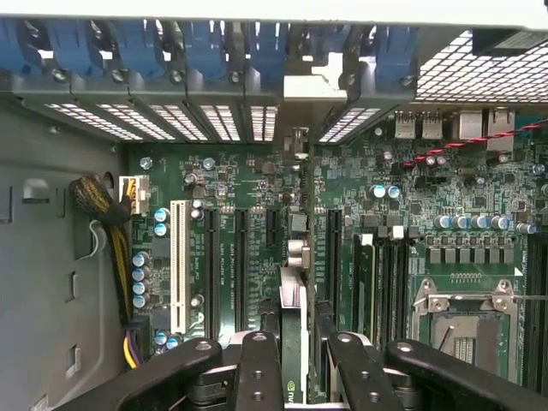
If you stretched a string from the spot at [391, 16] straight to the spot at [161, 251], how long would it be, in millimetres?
191 millimeters
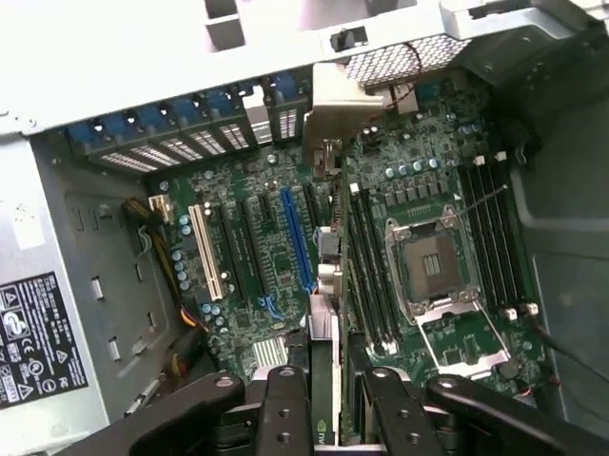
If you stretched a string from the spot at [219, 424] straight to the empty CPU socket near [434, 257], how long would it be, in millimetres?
295 millimeters
